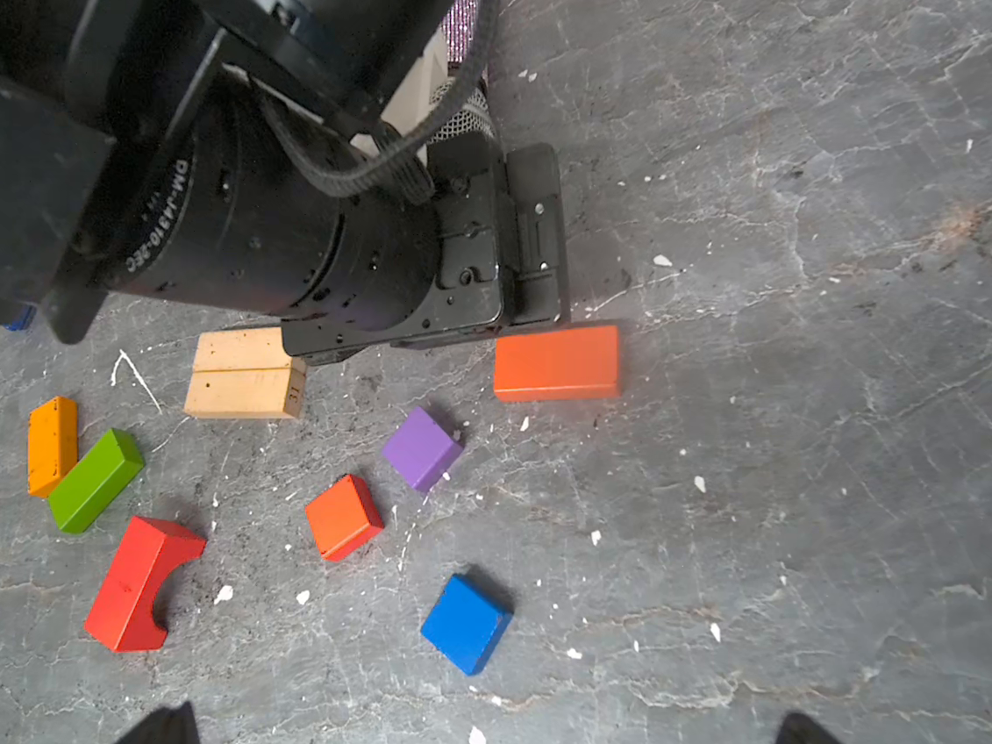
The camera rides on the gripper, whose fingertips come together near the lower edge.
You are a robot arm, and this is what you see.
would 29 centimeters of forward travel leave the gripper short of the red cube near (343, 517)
No.
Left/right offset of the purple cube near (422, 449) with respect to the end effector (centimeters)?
2.7 centimeters to the left.
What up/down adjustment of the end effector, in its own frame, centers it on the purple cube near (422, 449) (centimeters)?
6.5 centimeters down.
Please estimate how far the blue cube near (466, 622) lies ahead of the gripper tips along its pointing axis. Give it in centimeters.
13.0 centimeters.
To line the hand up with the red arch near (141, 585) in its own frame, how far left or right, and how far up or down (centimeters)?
17.7 centimeters to the left, then 13.4 centimeters down.
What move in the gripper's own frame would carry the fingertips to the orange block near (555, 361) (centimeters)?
3.7 centimeters to the right, then 2.4 centimeters down, then 19.7 centimeters forward.
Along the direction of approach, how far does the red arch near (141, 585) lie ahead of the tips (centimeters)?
17.8 centimeters.
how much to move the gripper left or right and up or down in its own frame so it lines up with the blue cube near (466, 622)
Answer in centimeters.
0.5 centimeters to the left, then 11.1 centimeters down.
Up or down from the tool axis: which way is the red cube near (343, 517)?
Down.
